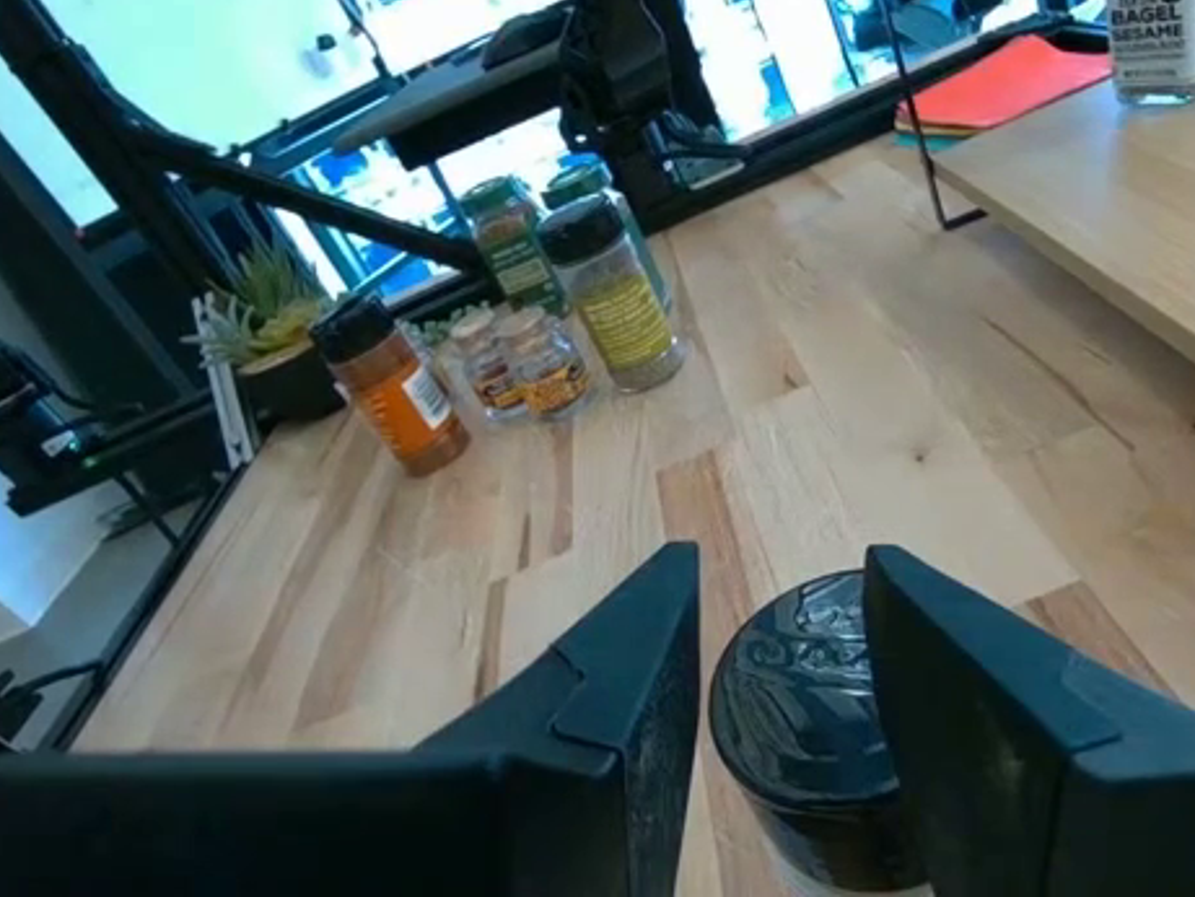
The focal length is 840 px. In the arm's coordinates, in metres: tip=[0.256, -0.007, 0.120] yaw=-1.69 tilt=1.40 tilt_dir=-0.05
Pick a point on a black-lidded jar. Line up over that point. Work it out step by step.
Black-lidded jar: pixel (791, 703)
Spot straight below the gripper: (842, 702)
Gap right in the image ~ -0.007 m
Gap up in the image ~ 0.002 m
Image right, in the arm's axes = (cos(yaw), sin(yaw)) = (cos(-1.69), sin(-1.69)) = (-0.119, -0.993)
Image up, in the arm's axes = (-sin(yaw), cos(yaw)) = (0.993, -0.119)
Move = gap right * image right + gap up * image up = -0.007 * (-0.119, -0.993) + 0.002 * (0.993, -0.119) = (0.003, 0.007) m
Target = tip + move = (0.256, -0.007) + (0.003, 0.007) = (0.259, 0.000) m
Length of the move = sqrt(0.003**2 + 0.007**2) = 0.008 m
Lined up already (within 0.02 m)? 0.008 < 0.02, so yes
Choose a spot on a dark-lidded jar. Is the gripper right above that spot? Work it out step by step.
Dark-lidded jar: pixel (390, 382)
Spot straight below the gripper: (842, 702)
Gap right in the image ~ -0.230 m
Gap up in the image ~ 0.336 m
Image right, in the arm's axes = (cos(yaw), sin(yaw)) = (cos(-1.69), sin(-1.69)) = (-0.119, -0.993)
Image up, in the arm's axes = (-sin(yaw), cos(yaw)) = (0.993, -0.119)
Move = gap right * image right + gap up * image up = -0.230 * (-0.119, -0.993) + 0.336 * (0.993, -0.119) = (0.361, 0.188) m
Target = tip + move = (0.256, -0.007) + (0.361, 0.188) = (0.617, 0.181) m
Length of the move = sqrt(0.361**2 + 0.188**2) = 0.407 m
Lined up (within 0.02 m)? 0.407 >= 0.02, so no
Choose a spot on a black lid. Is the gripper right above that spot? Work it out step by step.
Black lid: pixel (579, 232)
Spot straight below the gripper: (842, 702)
Gap right in the image ~ -0.094 m
Gap up in the image ~ 0.342 m
Image right, in the arm's axes = (cos(yaw), sin(yaw)) = (cos(-1.69), sin(-1.69)) = (-0.119, -0.993)
Image up, in the arm's axes = (-sin(yaw), cos(yaw)) = (0.993, -0.119)
Move = gap right * image right + gap up * image up = -0.094 * (-0.119, -0.993) + 0.342 * (0.993, -0.119) = (0.351, 0.053) m
Target = tip + move = (0.256, -0.007) + (0.351, 0.053) = (0.607, 0.046) m
Length of the move = sqrt(0.351**2 + 0.053**2) = 0.355 m
Lined up (within 0.02 m)? 0.355 >= 0.02, so no
